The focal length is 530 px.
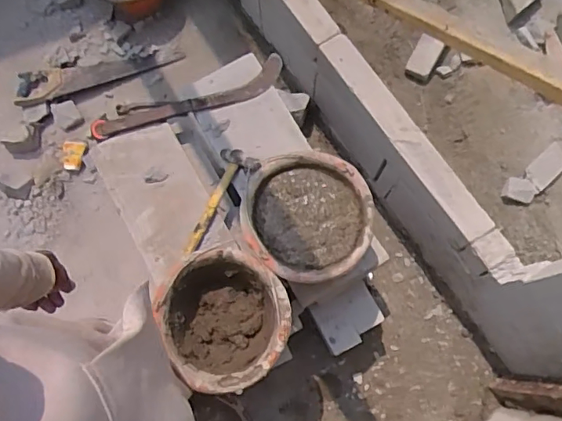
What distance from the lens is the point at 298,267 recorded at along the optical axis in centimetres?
101.6

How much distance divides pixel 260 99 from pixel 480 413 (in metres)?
1.003

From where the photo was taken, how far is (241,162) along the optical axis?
1.213 meters

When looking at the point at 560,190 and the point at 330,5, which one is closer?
the point at 560,190

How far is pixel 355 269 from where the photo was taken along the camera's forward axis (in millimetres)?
1151

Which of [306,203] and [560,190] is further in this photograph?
[560,190]

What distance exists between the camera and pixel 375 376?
144.8 cm

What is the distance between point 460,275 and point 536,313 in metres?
0.290

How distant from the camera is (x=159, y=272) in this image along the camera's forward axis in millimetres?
1149

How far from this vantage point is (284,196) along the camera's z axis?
1050 millimetres

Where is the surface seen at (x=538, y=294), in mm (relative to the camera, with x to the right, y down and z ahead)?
(497, 163, 1025)

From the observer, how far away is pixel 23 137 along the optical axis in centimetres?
157.2

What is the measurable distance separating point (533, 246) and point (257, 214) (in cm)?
92.5

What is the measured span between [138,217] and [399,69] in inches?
38.73

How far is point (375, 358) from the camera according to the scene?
1457 mm

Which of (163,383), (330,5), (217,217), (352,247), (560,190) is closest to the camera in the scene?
(163,383)

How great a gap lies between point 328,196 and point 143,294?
1.884ft

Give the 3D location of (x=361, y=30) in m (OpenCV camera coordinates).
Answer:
(0.263, -0.589, 1.717)

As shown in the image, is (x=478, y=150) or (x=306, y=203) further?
(x=478, y=150)

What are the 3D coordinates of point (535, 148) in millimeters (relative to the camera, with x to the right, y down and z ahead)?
(770, -188, 1603)

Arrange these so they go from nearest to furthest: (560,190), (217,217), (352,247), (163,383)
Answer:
(163,383) < (352,247) < (217,217) < (560,190)

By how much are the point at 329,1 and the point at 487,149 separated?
73.2 cm

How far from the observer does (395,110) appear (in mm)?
1300
